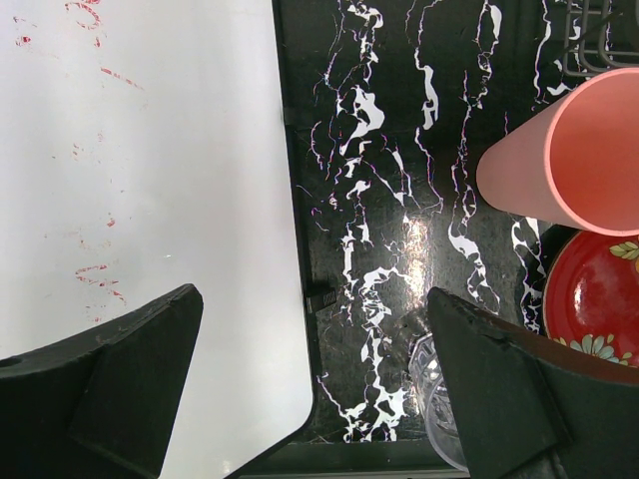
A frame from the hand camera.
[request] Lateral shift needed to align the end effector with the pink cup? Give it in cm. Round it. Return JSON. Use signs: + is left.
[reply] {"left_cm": -19}
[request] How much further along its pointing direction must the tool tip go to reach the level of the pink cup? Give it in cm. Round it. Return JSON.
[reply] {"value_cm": 16}
